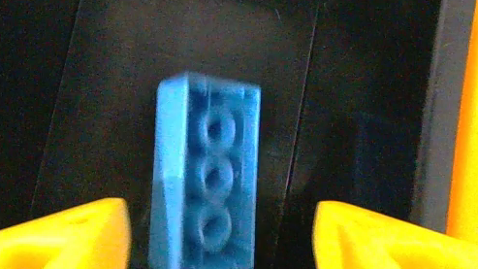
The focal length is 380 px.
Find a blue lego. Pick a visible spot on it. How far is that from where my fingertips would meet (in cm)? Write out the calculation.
Where the fingertips would meet: at (222, 220), depth ≈ 9.5 cm
Blue lego: at (206, 180), depth ≈ 12.6 cm
Forward = object depth - fingertip depth = 12.6 - 9.5 = 3.1 cm
Right of the fingertips ≈ -0.5 cm
Down from the fingertips ≈ -0.4 cm
Total distance = √(forward² + right² + down²) = √(3.1² + (-0.5)² + (-0.4)²) = 3.2 cm
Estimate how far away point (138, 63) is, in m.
0.149
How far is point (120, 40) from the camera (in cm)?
14.9
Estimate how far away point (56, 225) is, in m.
0.076
